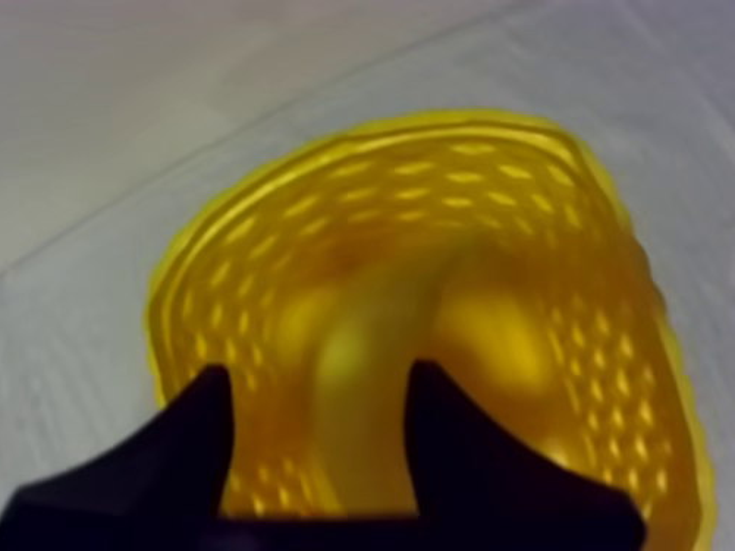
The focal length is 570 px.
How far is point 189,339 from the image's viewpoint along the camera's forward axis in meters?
0.215

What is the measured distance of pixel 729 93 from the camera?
1.033ft

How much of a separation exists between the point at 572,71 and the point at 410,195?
163 mm

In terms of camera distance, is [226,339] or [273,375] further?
[273,375]

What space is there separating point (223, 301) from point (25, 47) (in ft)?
0.602

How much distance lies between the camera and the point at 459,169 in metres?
0.241

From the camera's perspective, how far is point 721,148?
305mm

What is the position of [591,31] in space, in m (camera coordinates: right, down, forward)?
(0.151, -0.162, 0.335)

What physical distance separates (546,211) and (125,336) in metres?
0.238

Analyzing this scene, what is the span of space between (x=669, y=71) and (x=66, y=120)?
0.382 metres

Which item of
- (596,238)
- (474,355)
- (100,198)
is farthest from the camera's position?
(100,198)

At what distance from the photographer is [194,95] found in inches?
12.36

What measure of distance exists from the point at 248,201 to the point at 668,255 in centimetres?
22.9

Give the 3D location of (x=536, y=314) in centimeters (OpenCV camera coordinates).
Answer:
(8.0, 1.8, 26.4)

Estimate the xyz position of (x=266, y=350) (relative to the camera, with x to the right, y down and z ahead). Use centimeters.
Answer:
(-4.6, 3.5, 25.8)

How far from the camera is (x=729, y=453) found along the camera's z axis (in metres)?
0.258

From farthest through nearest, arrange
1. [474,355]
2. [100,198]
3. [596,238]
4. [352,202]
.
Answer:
[100,198], [474,355], [352,202], [596,238]

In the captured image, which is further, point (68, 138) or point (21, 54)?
point (68, 138)

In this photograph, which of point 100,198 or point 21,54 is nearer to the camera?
point 21,54

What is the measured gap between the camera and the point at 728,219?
0.293 meters

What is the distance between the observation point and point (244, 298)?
24.6 cm

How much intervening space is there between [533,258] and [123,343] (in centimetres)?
22.8

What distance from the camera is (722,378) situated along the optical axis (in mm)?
270
